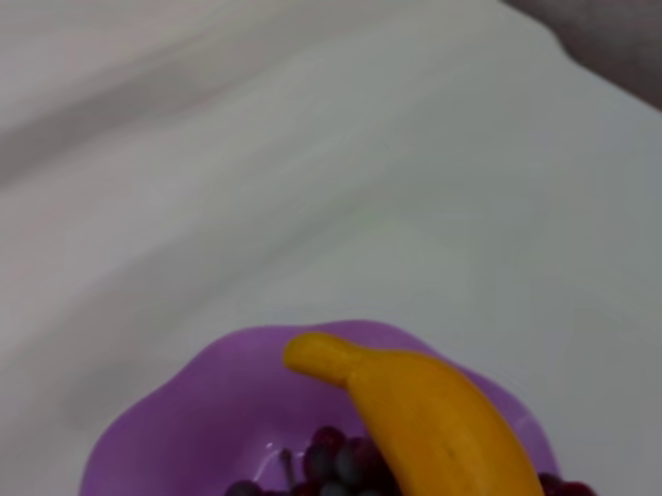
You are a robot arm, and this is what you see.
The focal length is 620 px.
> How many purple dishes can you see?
There is one purple dish.
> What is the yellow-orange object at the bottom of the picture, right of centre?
A banana
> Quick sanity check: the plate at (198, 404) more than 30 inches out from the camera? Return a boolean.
false
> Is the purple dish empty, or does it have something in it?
It has fruit in it
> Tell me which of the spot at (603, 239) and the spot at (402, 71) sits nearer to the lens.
the spot at (603, 239)
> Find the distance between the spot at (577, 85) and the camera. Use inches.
20.6 inches
